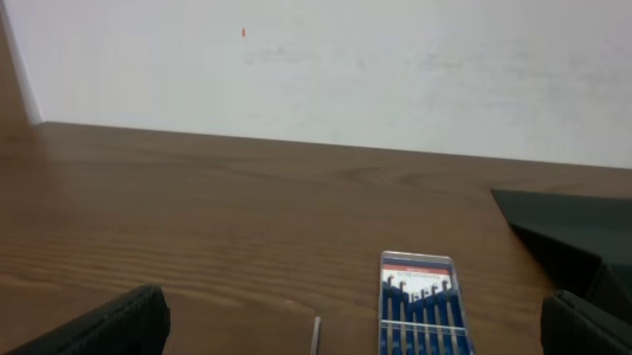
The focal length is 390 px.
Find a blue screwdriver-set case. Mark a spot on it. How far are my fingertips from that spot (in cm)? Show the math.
Where the fingertips would meet: at (353, 309), depth ~ 9.5 cm
Blue screwdriver-set case: at (426, 350), depth ~ 28.0 cm
Forward = object depth - fingertip depth = 28.0 - 9.5 = 18.5 cm
Right of the fingertips ~ 5.2 cm
Down from the fingertips ~ 9.6 cm
Distance = sqrt(forward**2 + right**2 + down**2) = sqrt(18.5**2 + 5.2**2 + 9.6**2) = 21.5 cm
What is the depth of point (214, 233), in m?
0.413
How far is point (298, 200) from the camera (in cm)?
48.0
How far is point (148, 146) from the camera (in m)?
0.597
